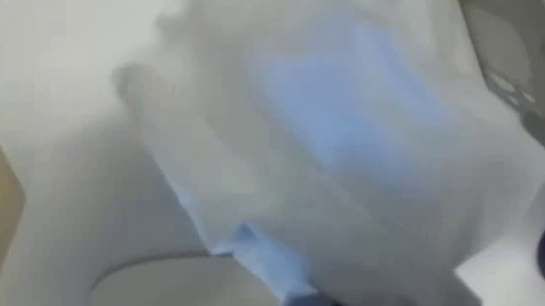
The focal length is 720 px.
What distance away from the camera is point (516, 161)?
0.446ft

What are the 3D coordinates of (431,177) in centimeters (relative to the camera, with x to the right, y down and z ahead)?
(2.9, 0.5, 13.4)

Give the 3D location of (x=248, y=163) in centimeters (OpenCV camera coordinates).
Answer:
(-0.5, 0.2, 15.0)

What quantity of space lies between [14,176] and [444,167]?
8.07 inches

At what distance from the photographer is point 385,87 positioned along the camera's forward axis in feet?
0.46

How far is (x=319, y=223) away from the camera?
0.453ft

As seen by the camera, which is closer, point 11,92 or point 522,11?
point 522,11

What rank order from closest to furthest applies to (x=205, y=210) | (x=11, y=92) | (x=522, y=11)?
(x=205, y=210)
(x=522, y=11)
(x=11, y=92)

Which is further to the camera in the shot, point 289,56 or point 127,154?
point 127,154

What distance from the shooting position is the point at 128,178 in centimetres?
30.0

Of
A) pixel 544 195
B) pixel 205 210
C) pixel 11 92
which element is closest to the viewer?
pixel 205 210

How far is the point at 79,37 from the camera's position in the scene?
27.9 centimetres

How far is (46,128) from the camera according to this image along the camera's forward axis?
28.8 centimetres

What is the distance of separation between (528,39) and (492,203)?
7.1 cm

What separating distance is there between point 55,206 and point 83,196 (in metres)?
0.01

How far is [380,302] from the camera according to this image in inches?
4.97

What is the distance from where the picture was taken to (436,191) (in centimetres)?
13.3

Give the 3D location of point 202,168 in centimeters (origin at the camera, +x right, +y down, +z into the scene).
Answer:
(-1.5, 0.3, 15.5)

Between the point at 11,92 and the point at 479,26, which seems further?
the point at 11,92

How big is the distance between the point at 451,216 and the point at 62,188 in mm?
204

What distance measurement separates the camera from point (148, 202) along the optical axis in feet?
1.00

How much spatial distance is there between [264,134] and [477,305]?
5.4 cm

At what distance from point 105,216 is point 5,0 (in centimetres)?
9.6
